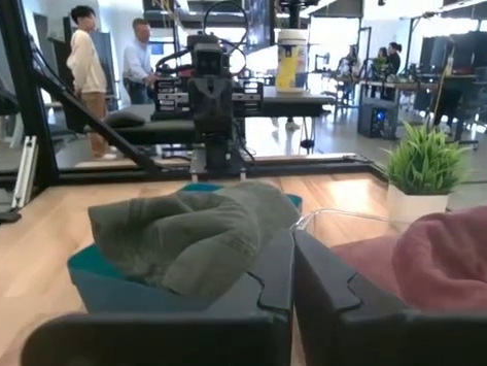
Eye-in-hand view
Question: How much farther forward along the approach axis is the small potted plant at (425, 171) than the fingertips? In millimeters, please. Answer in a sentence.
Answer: Depth-wise, along the approach, the small potted plant at (425, 171) lies in front of the fingers by 357 mm.

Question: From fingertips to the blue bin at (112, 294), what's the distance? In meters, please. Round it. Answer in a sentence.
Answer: Measured from the fingertips, the blue bin at (112, 294) is 0.24 m away.

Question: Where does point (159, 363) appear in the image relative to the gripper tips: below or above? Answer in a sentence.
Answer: Point (159, 363) appears below the gripper tips in the image.

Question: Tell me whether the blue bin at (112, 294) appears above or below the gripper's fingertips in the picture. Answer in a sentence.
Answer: In the picture, the blue bin at (112, 294) is below the gripper's fingertips.

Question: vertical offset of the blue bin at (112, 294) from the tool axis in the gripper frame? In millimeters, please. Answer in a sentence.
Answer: The up/down offset of the blue bin at (112, 294) from the tool axis, in the gripper frame, is 132 mm down.

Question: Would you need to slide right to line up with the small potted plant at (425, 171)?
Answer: yep

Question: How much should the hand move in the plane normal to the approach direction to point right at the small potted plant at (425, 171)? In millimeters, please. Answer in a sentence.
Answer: To line the gripper up with the small potted plant at (425, 171) in its own frame, it should move 222 mm to the right and 90 mm down.

